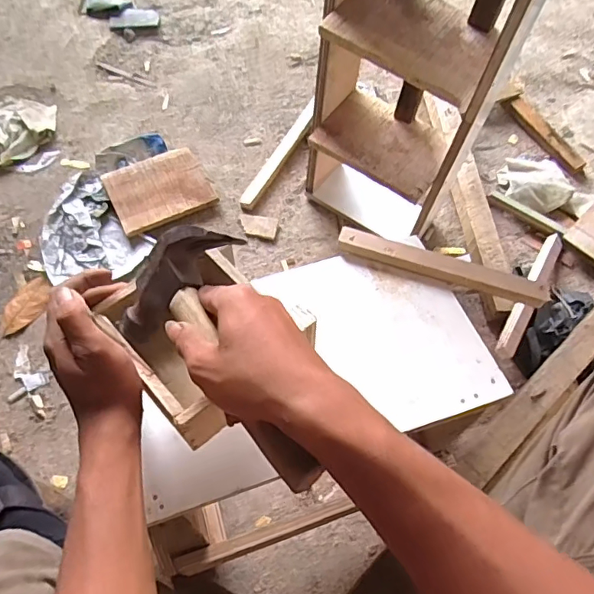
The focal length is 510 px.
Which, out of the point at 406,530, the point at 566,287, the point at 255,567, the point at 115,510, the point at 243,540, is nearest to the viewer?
the point at 406,530

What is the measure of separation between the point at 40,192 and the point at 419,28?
748 millimetres

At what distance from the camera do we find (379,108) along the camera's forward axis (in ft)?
2.703

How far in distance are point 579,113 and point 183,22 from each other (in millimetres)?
929

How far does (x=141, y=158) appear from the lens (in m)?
0.992

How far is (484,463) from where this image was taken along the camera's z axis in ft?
2.464

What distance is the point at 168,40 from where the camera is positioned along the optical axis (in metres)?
1.189

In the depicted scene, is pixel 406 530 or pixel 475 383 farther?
pixel 475 383

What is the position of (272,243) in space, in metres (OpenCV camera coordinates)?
(-0.046, -0.098, 0.935)

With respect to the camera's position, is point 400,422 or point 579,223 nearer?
point 400,422

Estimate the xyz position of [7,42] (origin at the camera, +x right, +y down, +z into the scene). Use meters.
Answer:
(-0.660, -0.580, 1.157)

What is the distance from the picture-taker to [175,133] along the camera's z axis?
1.049 meters

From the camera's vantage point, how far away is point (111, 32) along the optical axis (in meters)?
1.186

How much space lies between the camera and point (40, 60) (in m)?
1.137

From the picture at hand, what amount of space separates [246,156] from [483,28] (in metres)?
0.526

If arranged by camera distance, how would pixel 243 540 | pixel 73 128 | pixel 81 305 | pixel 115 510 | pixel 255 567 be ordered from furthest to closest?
pixel 73 128 > pixel 255 567 > pixel 243 540 > pixel 81 305 > pixel 115 510

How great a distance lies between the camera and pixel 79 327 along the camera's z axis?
368 millimetres

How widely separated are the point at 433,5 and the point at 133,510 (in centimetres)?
66.0

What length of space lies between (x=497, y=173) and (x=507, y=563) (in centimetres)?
90.4

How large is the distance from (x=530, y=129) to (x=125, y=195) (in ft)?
2.716

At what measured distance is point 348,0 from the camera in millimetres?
640

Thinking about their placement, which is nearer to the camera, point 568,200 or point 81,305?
point 81,305

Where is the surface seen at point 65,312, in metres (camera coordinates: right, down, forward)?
(-0.168, 0.011, 0.369)
